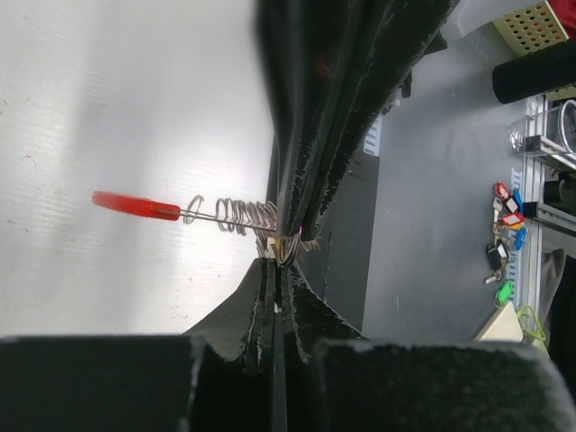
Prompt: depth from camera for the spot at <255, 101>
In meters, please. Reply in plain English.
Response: 0.413 meters, roughly.

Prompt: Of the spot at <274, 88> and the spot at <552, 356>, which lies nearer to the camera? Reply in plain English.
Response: The spot at <274, 88>, I think.

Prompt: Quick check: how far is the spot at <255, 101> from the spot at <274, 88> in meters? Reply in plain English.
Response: Just about 0.294 meters.

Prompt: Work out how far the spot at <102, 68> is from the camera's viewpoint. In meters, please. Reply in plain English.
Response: Somewhere near 0.331 meters.

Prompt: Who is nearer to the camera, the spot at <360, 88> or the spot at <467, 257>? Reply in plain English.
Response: The spot at <360, 88> is nearer the lens.

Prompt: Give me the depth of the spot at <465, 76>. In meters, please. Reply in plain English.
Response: Approximately 0.636 meters.

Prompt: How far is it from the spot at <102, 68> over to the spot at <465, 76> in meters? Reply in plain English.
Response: 0.551 meters

